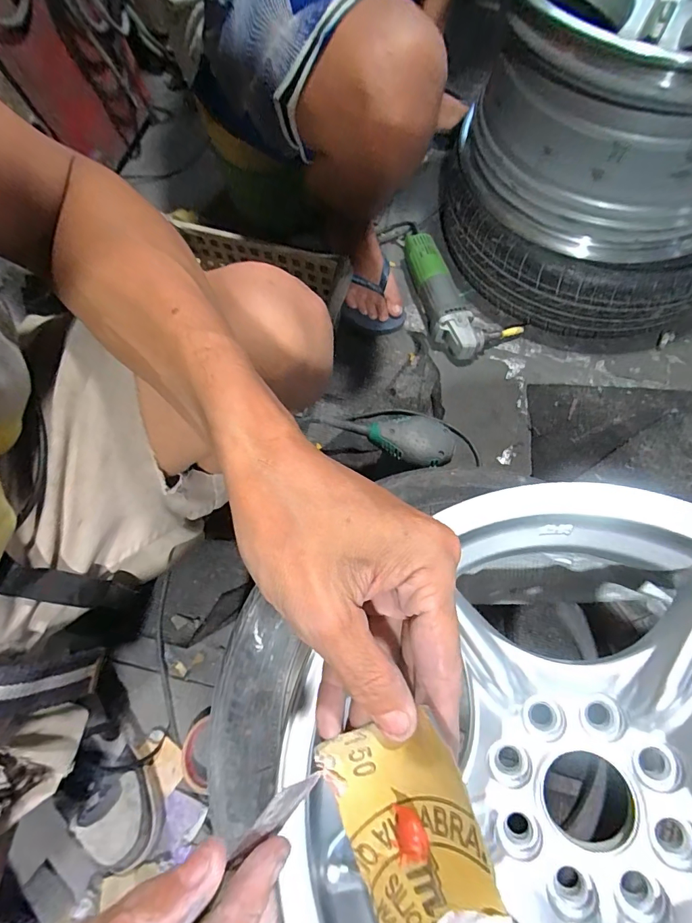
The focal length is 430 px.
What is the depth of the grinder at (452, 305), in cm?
78.1
